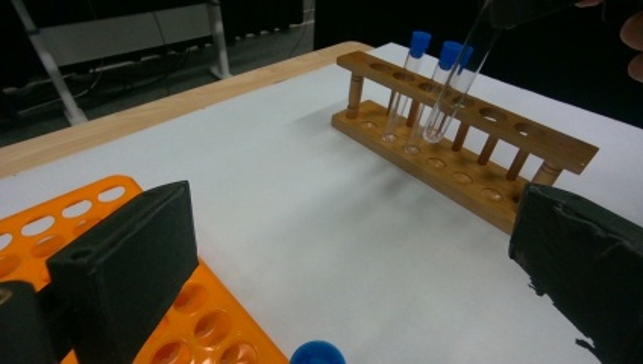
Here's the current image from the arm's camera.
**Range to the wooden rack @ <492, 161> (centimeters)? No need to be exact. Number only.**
36

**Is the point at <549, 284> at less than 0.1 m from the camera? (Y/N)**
Y

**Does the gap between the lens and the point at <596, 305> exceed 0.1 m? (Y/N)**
N

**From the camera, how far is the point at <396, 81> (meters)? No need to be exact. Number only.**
0.31

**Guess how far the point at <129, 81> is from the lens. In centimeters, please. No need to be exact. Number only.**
182

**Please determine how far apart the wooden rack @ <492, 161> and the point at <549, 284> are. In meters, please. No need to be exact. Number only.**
0.32

